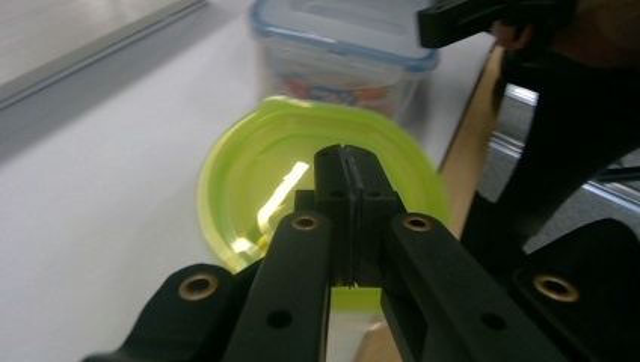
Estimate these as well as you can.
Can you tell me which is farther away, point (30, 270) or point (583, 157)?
point (583, 157)

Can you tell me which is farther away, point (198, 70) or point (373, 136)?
point (198, 70)

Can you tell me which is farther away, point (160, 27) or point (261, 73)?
point (160, 27)

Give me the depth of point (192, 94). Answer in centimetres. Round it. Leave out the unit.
25

